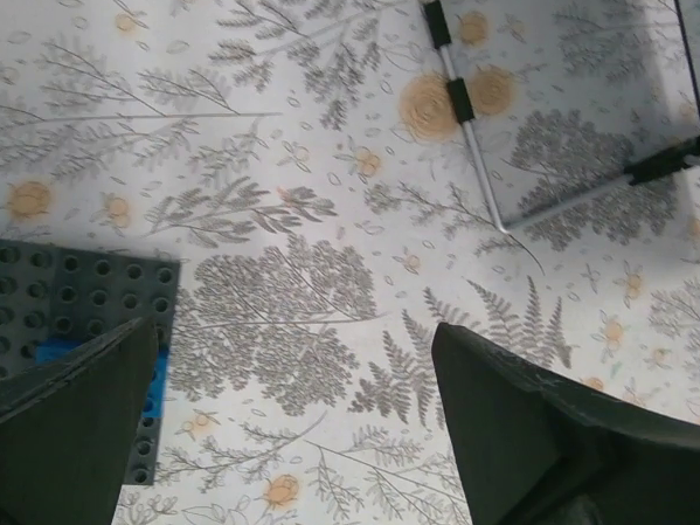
What is the distance between the camera and the spot at pixel (x=525, y=43)? A rough figure will do.
Answer: 327mm
In terms of distance from the camera, does the spot at pixel (x=15, y=184) exceed the spot at pixel (x=321, y=33)? Answer yes or no.
Answer: no
How far is the spot at pixel (x=525, y=43) located from the spot at pixel (x=342, y=294)? A rough figure will do.
Answer: 194mm
Could you estimate how far the spot at pixel (x=299, y=131) is from the camera? A rough figure will do.
Answer: 289mm
What distance is the spot at pixel (x=399, y=47) from the camera at? A rough figure will do.
Answer: 303mm
Estimate the true distance between the spot at pixel (x=321, y=33) and the spot at pixel (x=166, y=260). A rough figure will do.
Answer: 156mm
How far does the spot at pixel (x=166, y=260) lie from the point of view of this shot? A rough figure will do.
Answer: 271mm
Can you tell how far the spot at pixel (x=342, y=294) is from the camera? A rough figure will do.
Answer: 303mm
